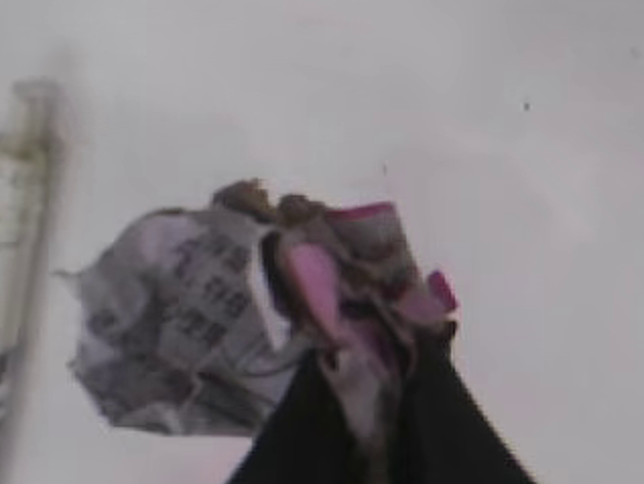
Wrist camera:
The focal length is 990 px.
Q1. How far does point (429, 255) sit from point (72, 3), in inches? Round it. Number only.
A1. 3

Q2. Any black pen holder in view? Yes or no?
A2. no

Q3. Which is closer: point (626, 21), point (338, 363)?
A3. point (338, 363)

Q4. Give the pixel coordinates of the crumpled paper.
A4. (181, 320)

